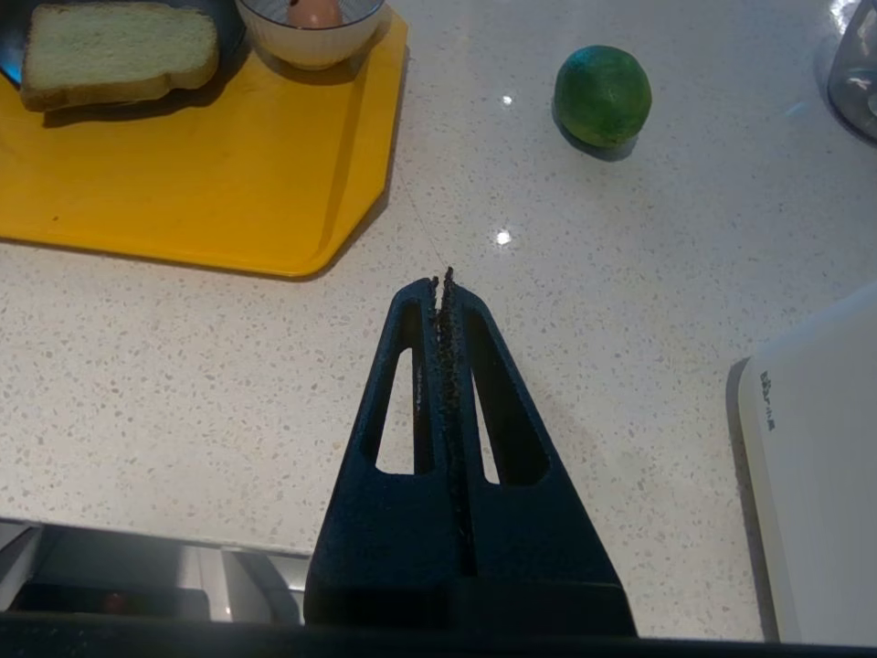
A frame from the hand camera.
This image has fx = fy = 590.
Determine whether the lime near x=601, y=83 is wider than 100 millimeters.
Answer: no
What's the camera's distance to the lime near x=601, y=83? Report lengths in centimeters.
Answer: Maybe 41.6 centimeters.
